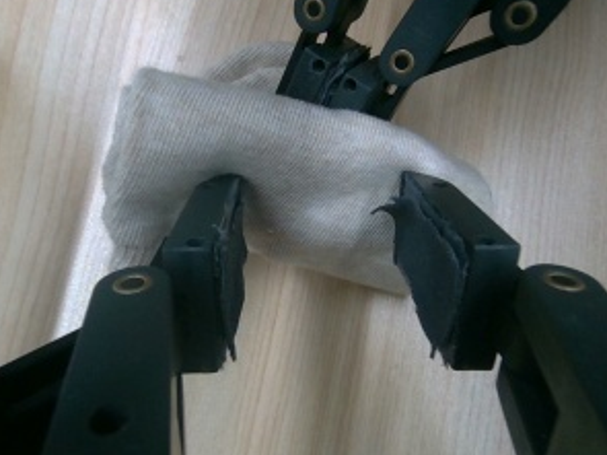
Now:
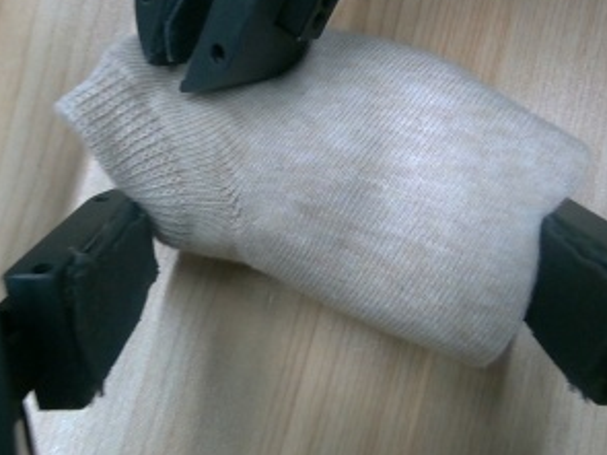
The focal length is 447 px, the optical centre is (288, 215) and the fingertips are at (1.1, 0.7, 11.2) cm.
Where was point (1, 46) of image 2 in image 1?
[10, 115]
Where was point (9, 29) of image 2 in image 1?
[16, 101]
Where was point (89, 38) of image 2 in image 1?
[83, 105]
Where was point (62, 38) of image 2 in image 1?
[61, 106]
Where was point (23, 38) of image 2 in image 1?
[28, 107]
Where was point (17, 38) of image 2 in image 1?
[23, 107]
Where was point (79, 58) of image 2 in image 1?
[76, 121]
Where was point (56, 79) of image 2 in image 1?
[58, 139]
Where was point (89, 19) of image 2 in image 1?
[82, 90]
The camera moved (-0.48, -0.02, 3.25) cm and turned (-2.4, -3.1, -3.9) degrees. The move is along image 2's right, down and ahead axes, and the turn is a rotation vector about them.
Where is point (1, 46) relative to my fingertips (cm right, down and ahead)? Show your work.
In image 1: (10, 115)
Lens distortion: small
Without the rotation = (10, 115) rotated by (2.4, 3.1, 3.9) degrees = (47, 81)
Disparity in x = 47 − 1 = 46 px
Pixels from centre = 47 − 288 = -241 px
Depth = (focal length × move right − pixels from centre × move ahead) ÷ disparity = (447 × (-0.48) − (-241) × 3.25) ÷ 46 = (-214.56 − (-783.25)) ÷ 46 = 568.69 ÷ 46 = 12.4 cm
Right of the camera = (x − centre x) × depth ÷ focal length = (1 − 288) × 12.4 ÷ 447 = -8.0 cm
Down from the camera = (y − centre y) × depth ÷ focal length = (46 − 215) × 12.4 ÷ 447 = -4.7 cm
From the fingertips = (right, down, depth) − fingertips = (-8.0, -4.7, 12.4) − (1.1, 0.7, 11.2) = (-9.1, -5.4, 1.2) cm
Between the fingers? no
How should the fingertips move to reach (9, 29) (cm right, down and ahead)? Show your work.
In image 1: (16, 101)
Lens distortion: small
Without the rotation = (16, 101) rotated by (2.4, 3.1, 3.9) degrees = (54, 67)
Disparity in x = 54 − 9 = 45 px
Pixels from centre = 54 − 288 = -234 px
Depth = (focal length × move right − pixels from centre × move ahead) ÷ disparity = (447 × (-0.48) − (-234) × 3.25) ÷ 45 = (-214.56 − (-760.5)) ÷ 45 = 545.94 ÷ 45 = 12.1 cm
Right of the camera = (x − centre x) × depth ÷ focal length = (9 − 288) × 12.1 ÷ 447 = -7.6 cm
Down from the camera = (y − centre y) × depth ÷ focal length = (29 − 215) × 12.1 ÷ 447 = -5.0 cm
From the fingertips = (right, down, depth) − fingertips = (-7.6, -5.0, 12.1) − (1.1, 0.7, 11.2) = (-8.7, -5.7, 0.9) cm
Between the fingers? no
